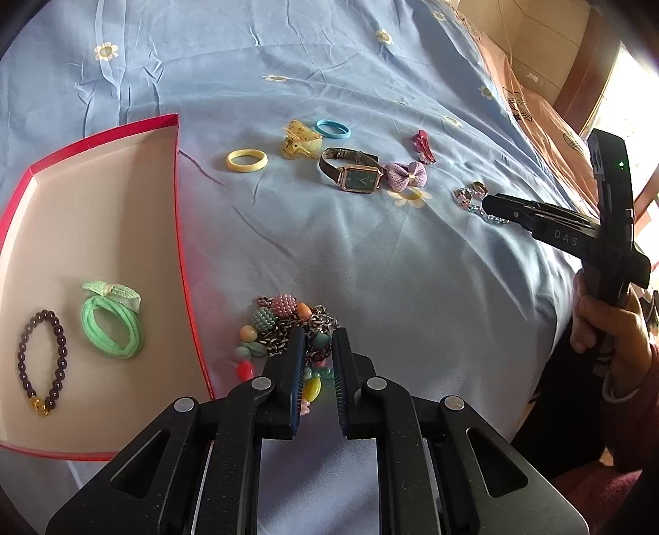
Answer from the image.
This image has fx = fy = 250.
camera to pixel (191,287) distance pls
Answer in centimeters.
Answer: 14.1 centimeters
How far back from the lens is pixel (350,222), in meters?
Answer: 0.185 meters
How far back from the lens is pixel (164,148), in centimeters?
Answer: 20.1 centimeters
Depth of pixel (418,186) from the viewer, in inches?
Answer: 9.0 inches
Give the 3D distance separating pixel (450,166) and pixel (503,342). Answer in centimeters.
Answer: 22.9 centimeters
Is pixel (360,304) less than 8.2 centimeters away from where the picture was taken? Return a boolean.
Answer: false
